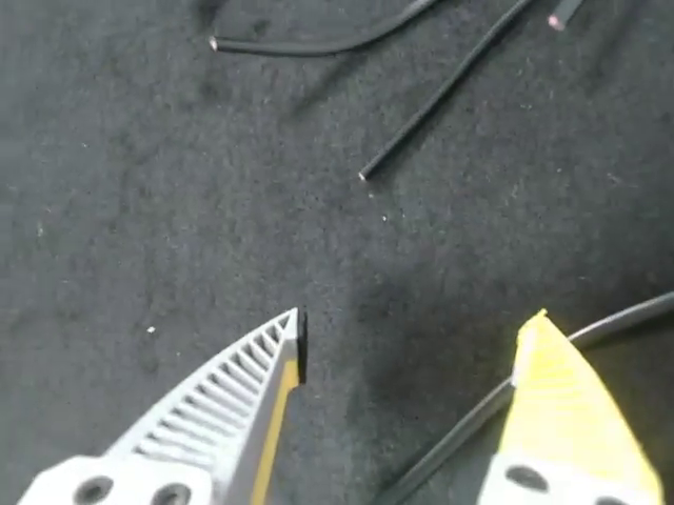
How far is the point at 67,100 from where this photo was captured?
0.261 meters

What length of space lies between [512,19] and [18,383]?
268mm

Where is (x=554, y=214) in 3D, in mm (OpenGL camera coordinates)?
(70, 13, -155)

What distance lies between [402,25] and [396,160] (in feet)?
0.184

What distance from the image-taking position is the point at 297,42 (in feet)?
0.679

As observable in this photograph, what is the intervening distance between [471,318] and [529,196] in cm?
4.5

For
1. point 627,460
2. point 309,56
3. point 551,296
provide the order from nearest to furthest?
point 627,460 < point 551,296 < point 309,56

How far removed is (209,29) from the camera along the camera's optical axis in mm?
229

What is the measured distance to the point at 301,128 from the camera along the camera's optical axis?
0.649 ft

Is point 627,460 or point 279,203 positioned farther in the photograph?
point 279,203

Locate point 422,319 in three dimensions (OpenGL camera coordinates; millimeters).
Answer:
(30, -22, -163)

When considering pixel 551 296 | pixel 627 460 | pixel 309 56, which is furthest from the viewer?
pixel 309 56

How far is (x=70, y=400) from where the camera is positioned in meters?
0.215

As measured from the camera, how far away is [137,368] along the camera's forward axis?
204 mm

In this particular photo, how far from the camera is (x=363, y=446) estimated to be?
6.36 inches

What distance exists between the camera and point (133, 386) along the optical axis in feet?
0.664

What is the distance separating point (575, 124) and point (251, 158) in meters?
0.125

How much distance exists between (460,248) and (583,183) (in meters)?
0.043

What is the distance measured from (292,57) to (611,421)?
180 millimetres

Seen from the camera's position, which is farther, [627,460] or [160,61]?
[160,61]

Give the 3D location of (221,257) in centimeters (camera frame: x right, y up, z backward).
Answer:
(-4.8, -0.1, -20.0)

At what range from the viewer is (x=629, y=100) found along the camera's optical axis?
15.3 cm

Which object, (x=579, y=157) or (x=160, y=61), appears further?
(x=160, y=61)
